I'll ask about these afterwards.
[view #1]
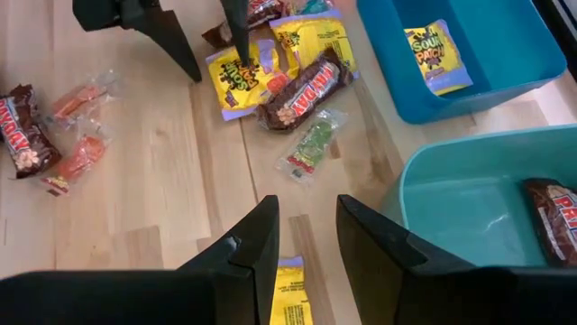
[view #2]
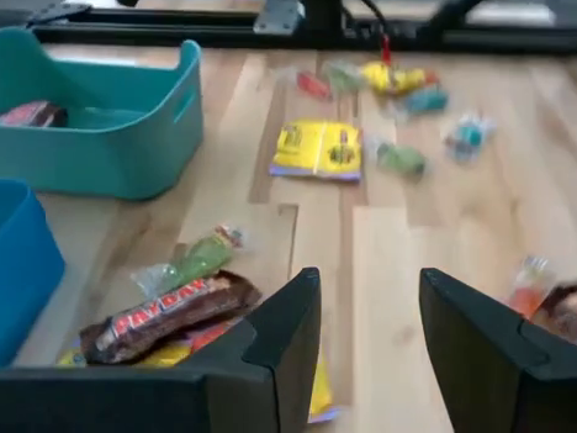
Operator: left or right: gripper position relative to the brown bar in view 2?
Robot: Right.
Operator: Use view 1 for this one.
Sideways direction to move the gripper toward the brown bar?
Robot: Right.
